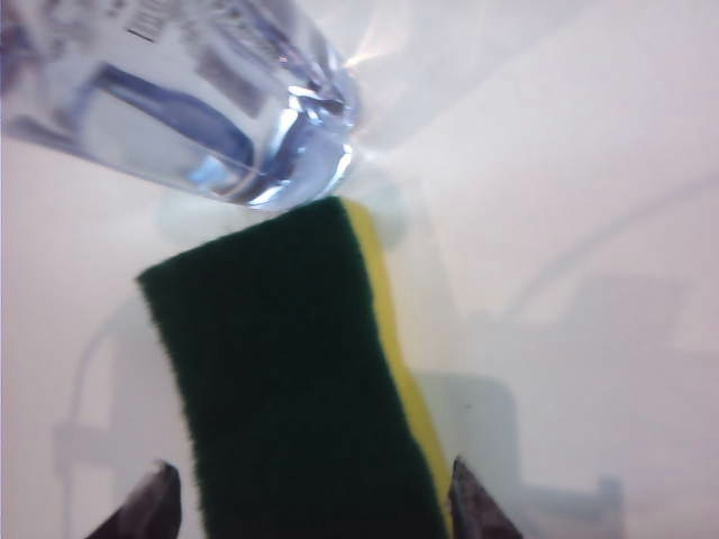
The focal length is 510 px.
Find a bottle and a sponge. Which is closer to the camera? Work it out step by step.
Bottle: pixel (223, 100), depth ≈ 10.6 cm
Sponge: pixel (316, 446), depth ≈ 14.1 cm
Comparison: 10.6 < 14.1
Closer to the camera: bottle
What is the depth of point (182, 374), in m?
0.156
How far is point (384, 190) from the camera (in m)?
0.167
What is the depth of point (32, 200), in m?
0.215
